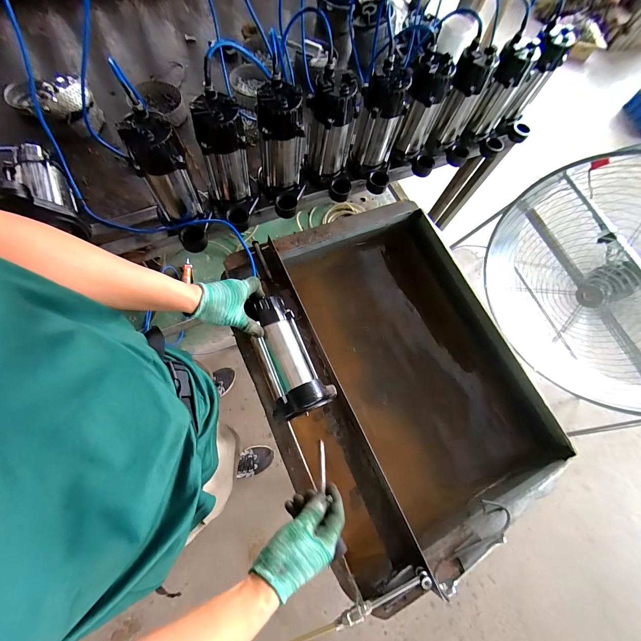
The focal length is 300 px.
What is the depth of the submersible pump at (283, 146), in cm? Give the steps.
Edge pixels: (279, 78), (284, 218)
Real size ≈ 31.7 cm
Apparent size = √((284 - 279)² + (218 - 78)²) = 140 px
Depth = focal length × real size / apparent size = 300 × 31.7 / 140 = 67.9 cm
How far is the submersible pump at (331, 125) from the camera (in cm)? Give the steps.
Edge pixels: (334, 63), (329, 187)
Real size ≈ 29.2 cm
Apparent size = √((334 - 329)² + (187 - 63)²) = 124 px
Depth = focal length × real size / apparent size = 300 × 29.2 / 124 = 70.6 cm
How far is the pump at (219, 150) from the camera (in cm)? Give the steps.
Edge pixels: (207, 86), (242, 232)
Real size ≈ 32.7 cm
Apparent size = √((242 - 207)² + (232 - 86)²) = 150 px
Depth = focal length × real size / apparent size = 300 × 32.7 / 150 = 65.4 cm
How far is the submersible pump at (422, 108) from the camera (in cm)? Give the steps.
Edge pixels: (438, 52), (403, 165)
Real size ≈ 30.6 cm
Apparent size = √((438 - 403)² + (165 - 52)²) = 118 px
Depth = focal length × real size / apparent size = 300 × 30.6 / 118 = 77.8 cm
